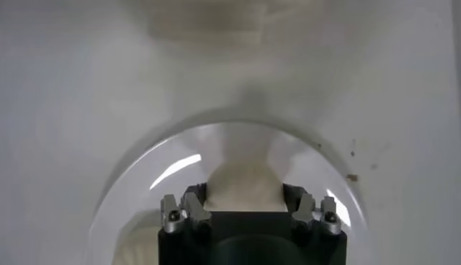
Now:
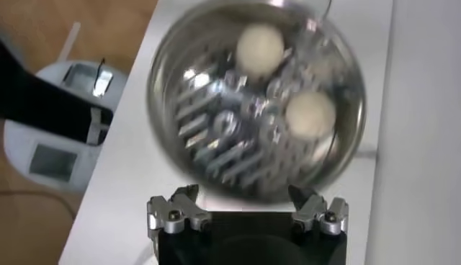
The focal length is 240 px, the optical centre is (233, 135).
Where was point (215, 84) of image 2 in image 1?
out of view
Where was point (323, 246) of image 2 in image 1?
on the gripper
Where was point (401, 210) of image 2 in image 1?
out of view
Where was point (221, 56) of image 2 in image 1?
out of view
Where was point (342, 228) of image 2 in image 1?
on the gripper
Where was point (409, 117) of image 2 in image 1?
out of view
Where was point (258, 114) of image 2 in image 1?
out of view
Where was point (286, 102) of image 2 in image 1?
out of view
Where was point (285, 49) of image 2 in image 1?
out of view
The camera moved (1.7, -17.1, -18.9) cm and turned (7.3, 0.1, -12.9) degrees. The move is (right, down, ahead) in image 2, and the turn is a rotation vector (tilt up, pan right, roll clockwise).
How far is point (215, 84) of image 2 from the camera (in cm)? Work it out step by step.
Match in image 1: out of view, so can't triangulate
Estimated depth ≈ 38.5 cm
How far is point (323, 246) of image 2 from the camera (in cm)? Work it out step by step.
Match in image 1: it moves with the camera, so can't triangulate
Estimated depth ≈ 13.7 cm
